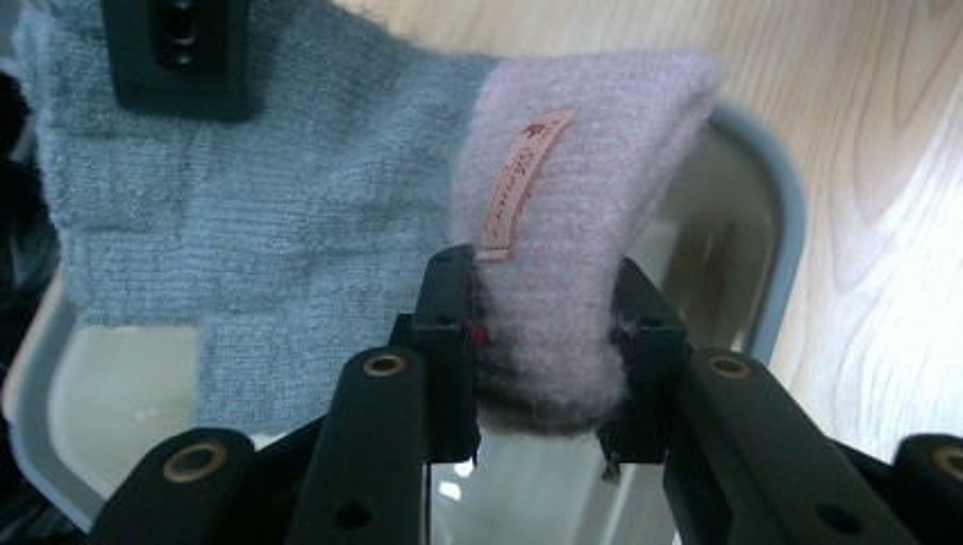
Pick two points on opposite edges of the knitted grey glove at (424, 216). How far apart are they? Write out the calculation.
Physical size: about 11.7 cm
Opposite edges: (53, 216), (648, 216)
Apparent size = 648 - 53 = 595 px
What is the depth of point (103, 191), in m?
0.099
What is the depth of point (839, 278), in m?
0.183
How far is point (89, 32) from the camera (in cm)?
10.5
